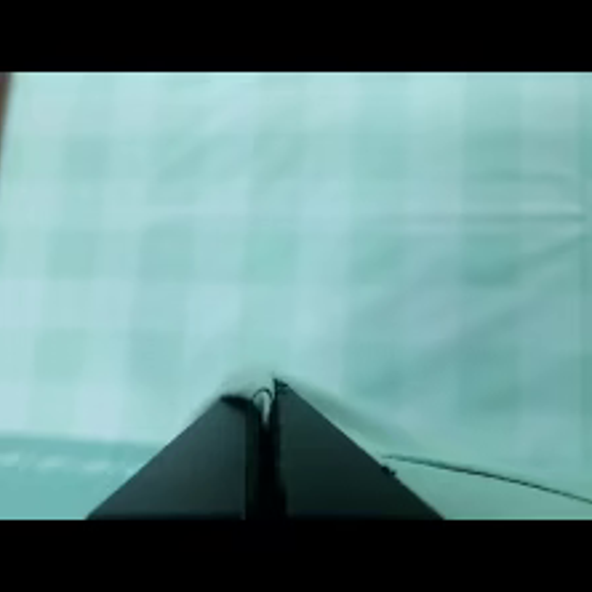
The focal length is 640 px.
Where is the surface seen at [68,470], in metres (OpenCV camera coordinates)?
(-0.170, 0.130, 0.470)

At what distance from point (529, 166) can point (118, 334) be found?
12.95 inches

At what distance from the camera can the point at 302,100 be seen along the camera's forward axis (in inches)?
19.67

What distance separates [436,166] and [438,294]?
99 millimetres

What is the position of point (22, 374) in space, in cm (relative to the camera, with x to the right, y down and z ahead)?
(-21.3, 6.1, 49.1)

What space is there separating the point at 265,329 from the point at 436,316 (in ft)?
0.402

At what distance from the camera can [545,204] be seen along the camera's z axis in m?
0.462

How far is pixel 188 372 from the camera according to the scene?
47.1 centimetres

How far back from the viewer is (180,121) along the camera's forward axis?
515mm

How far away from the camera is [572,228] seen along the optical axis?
0.454m

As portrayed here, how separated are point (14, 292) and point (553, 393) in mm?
409

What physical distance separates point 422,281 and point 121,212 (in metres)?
0.241

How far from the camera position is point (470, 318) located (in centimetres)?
45.0

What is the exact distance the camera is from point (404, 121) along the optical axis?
1.602 feet

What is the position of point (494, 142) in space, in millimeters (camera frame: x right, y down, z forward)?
(147, -113, 480)

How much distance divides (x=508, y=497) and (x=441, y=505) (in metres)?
0.043

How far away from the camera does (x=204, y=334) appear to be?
476 millimetres

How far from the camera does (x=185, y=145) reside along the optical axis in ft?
1.672
